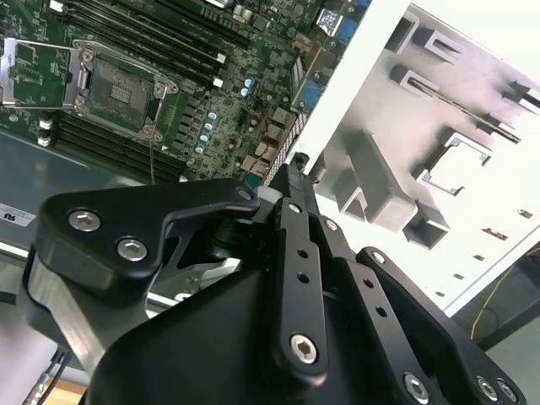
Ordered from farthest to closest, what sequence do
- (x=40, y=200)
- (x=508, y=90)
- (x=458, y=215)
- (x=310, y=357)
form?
1. (x=458, y=215)
2. (x=508, y=90)
3. (x=40, y=200)
4. (x=310, y=357)

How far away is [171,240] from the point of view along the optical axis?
0.10 m

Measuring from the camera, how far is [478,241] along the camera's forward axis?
0.44 m

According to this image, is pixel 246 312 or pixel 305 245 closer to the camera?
pixel 246 312

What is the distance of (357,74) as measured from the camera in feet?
0.56

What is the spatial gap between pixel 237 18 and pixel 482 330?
207.2 cm

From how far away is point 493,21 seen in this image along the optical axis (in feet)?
0.98

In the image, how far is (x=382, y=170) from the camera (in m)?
0.28

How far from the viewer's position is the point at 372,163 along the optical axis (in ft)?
1.00

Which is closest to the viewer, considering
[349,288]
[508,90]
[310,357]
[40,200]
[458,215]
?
[310,357]

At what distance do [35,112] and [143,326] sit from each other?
14.89 inches

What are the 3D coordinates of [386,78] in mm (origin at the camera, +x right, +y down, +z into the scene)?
(117, -121, 327)

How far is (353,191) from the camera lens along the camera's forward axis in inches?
13.94

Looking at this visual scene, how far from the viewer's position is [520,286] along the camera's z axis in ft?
5.16

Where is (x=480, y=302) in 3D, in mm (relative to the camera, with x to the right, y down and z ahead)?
(1048, 503, 1635)

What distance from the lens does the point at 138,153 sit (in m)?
0.36

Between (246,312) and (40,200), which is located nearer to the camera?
(246,312)

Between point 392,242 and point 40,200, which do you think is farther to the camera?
point 392,242

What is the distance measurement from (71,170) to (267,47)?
0.787ft

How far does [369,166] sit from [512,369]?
1974mm

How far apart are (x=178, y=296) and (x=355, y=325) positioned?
21.2 centimetres

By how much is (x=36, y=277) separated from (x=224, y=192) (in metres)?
0.05

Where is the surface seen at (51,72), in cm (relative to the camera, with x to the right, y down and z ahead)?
(-21.3, -12.6, 32.3)
